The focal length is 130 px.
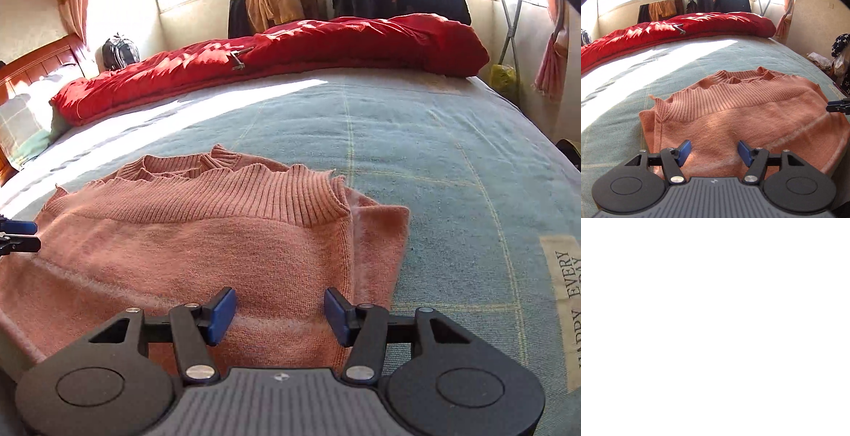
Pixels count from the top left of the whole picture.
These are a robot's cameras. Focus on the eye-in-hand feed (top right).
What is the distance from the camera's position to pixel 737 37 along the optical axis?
689 mm

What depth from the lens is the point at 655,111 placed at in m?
0.188

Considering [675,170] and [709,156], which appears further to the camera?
[709,156]

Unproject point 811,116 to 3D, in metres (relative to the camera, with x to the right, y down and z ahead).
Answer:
(0.203, 0.006, 0.204)

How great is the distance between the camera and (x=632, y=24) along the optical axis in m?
1.355

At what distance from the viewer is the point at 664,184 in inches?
2.09

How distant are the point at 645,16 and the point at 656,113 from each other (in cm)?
173.1

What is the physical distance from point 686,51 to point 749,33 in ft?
1.843

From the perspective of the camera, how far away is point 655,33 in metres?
0.538

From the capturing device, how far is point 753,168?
7.1 centimetres

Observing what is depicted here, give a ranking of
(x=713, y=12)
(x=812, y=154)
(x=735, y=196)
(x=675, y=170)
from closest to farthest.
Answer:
(x=735, y=196), (x=675, y=170), (x=812, y=154), (x=713, y=12)

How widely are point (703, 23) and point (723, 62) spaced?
43.6cm

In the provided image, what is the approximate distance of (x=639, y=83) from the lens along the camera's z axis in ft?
0.971

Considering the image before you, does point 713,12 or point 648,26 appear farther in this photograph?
point 713,12

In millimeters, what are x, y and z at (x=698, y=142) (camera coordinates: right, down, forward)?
(-20, 38, 161)

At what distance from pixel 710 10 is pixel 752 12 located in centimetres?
162.9

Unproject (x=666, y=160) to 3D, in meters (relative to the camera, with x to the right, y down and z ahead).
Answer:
(-0.033, 0.033, 0.079)

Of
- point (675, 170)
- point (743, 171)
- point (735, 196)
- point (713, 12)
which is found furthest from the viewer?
point (713, 12)

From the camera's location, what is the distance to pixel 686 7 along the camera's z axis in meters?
1.364

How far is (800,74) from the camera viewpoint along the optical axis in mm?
403

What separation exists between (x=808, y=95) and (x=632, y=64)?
60.1 centimetres

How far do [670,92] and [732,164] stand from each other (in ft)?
0.679

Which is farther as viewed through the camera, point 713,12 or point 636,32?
point 713,12
